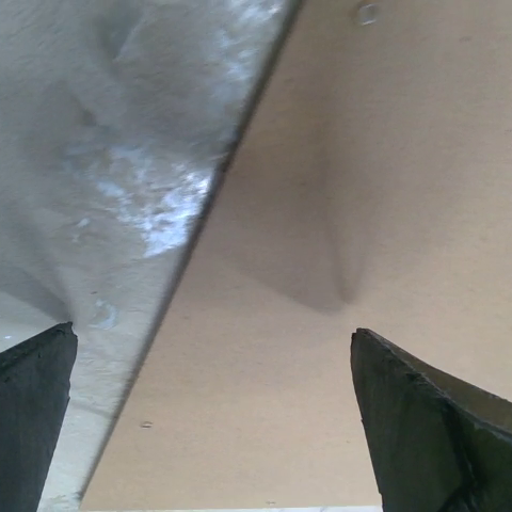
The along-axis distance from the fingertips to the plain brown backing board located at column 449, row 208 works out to 2.0 cm.
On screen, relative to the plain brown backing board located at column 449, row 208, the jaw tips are lower.
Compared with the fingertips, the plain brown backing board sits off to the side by 7.0 cm right.
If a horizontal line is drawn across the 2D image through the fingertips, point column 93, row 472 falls below it.
